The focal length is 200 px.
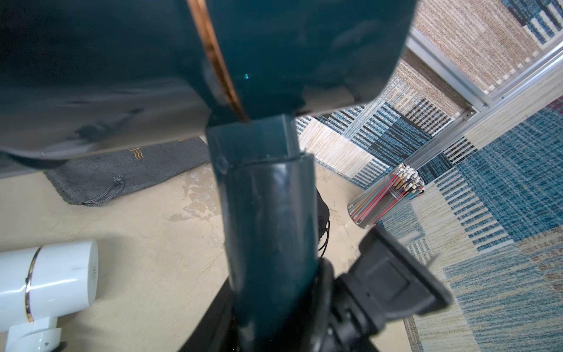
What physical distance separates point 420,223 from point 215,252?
0.558m

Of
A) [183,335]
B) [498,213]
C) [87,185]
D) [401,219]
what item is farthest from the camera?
[401,219]

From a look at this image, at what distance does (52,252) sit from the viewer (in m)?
0.195

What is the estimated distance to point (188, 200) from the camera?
369mm

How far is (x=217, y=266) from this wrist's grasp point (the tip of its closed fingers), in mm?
269

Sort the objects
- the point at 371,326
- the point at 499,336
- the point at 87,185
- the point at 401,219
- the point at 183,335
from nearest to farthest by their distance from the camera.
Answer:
the point at 371,326 → the point at 183,335 → the point at 87,185 → the point at 499,336 → the point at 401,219

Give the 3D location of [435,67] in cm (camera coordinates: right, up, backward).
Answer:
(36.6, 23.2, -46.0)

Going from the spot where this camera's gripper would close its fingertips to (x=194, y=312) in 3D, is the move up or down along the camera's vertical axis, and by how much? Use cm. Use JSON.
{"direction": "down", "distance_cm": 13.0}

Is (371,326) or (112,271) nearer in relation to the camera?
(371,326)

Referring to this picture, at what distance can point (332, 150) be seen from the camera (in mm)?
677

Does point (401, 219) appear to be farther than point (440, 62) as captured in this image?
Yes

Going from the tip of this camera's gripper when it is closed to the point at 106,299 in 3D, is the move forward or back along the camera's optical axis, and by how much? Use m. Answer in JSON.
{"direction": "forward", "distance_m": 0.145}

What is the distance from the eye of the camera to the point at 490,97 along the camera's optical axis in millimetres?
496

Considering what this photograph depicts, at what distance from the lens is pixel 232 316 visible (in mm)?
72

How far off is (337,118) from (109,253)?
592mm

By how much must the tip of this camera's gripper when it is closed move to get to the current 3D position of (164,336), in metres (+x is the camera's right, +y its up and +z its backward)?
(-0.144, -0.139, -0.152)

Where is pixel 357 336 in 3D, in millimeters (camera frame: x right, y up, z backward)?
(24, -47, -61)

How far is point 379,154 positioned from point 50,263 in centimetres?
75.2

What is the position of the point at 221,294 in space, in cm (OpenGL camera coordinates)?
(-2.3, -4.5, -7.9)

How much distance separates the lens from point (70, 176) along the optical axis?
11.51 inches

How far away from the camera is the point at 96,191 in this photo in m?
0.296

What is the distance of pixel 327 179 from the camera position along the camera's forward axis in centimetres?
65.1

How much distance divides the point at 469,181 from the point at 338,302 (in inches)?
24.72

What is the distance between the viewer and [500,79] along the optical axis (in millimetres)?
486

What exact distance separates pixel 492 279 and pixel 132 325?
0.610 meters

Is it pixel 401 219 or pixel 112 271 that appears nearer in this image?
pixel 112 271

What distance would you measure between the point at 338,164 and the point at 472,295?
44.3 cm
